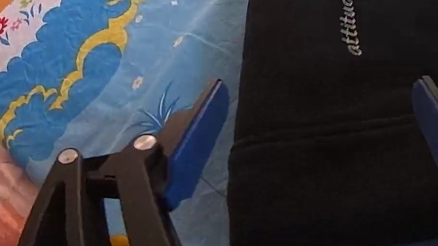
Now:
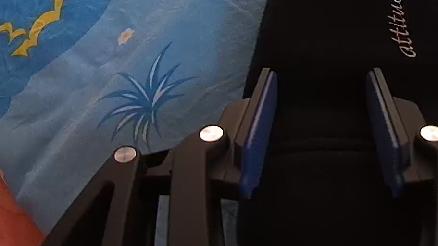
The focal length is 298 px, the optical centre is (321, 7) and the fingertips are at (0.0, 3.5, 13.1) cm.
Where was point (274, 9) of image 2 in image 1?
[248, 44]
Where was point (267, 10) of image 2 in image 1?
[244, 45]
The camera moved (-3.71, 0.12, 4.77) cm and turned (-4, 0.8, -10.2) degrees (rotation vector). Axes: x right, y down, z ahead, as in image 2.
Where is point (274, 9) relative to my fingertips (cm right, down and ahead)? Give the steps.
In image 1: (248, 44)
Lens distortion: too large to triangulate
Depth by eye ≈ 14.6 cm
Right of the camera = (x − centre x) × depth / focal length = (274 − 321) × 14.6 / 298 = -2.3 cm
Down from the camera = (y − centre y) × depth / focal length = (9 − 7) × 14.6 / 298 = 0.1 cm
From the fingertips = (right, down, depth) − fingertips = (-2.3, 0.1, 14.6) − (0.0, 3.5, 13.1) = (-2.3, -3.4, 1.5) cm
Is that point where the fingertips would close? no
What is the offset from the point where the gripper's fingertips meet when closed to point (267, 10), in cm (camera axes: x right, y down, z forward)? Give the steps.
In image 1: (244, 45)
Lens distortion: too large to triangulate
Depth by eye ≈ 14.8 cm
Right of the camera = (x − centre x) × depth / focal length = (267 − 321) × 14.8 / 298 = -2.7 cm
Down from the camera = (y − centre y) × depth / focal length = (10 − 7) × 14.8 / 298 = 0.1 cm
From the fingertips = (right, down, depth) − fingertips = (-2.7, 0.1, 14.8) − (0.0, 3.5, 13.1) = (-2.7, -3.4, 1.7) cm
Is that point where the fingertips would close? no
